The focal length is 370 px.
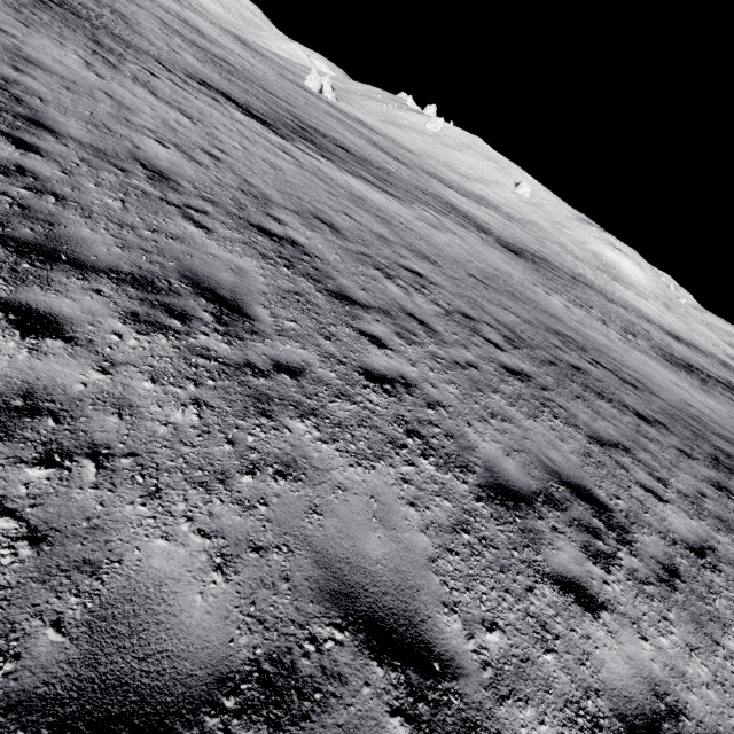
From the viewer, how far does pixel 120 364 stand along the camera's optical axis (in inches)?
128

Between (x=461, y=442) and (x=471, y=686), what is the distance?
8.84ft

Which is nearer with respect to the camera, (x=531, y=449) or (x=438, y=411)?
(x=438, y=411)

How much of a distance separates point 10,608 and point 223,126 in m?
14.9

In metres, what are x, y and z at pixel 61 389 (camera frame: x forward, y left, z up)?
(2.81, 2.34, -0.17)

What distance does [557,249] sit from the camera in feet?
176

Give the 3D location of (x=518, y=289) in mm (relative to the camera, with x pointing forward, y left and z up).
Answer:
(16391, -6787, 3457)

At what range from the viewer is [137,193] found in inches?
232

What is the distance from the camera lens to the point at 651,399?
1238 centimetres

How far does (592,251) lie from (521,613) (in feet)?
264

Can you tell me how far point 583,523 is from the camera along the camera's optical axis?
15.9 feet

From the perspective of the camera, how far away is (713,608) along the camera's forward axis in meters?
4.82

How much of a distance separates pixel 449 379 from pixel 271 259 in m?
3.71

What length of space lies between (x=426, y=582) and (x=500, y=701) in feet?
2.87

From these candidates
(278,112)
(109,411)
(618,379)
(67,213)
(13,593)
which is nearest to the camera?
(13,593)

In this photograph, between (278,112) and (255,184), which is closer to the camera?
(255,184)

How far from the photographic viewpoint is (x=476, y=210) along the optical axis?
4156 cm

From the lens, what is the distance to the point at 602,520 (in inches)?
203

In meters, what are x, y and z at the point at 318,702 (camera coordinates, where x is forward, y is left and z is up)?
(2.13, 0.28, -1.95)

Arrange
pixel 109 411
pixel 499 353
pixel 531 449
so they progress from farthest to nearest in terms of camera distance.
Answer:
pixel 499 353
pixel 531 449
pixel 109 411

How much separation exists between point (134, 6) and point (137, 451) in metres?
45.4

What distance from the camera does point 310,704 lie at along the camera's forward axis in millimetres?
2109

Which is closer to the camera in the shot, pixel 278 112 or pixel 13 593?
pixel 13 593
